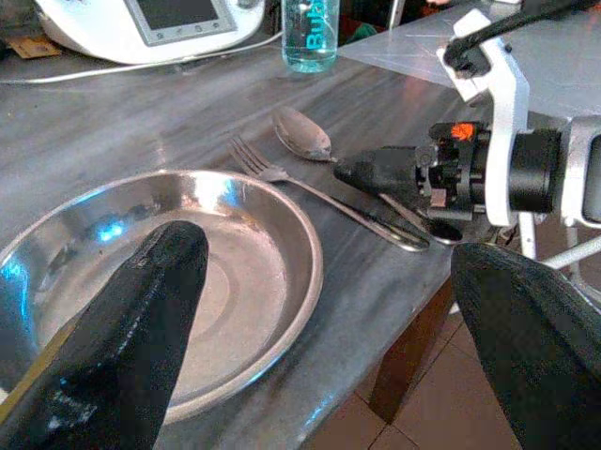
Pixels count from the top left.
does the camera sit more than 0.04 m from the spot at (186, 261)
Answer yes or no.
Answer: yes
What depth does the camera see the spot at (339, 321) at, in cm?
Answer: 20.8 cm
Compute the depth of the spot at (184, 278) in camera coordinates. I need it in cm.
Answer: 8.3 cm
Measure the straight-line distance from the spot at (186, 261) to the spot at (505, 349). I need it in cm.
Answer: 7.0 cm
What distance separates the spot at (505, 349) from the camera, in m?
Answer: 0.077 m
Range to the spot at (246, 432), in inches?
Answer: 6.5 in
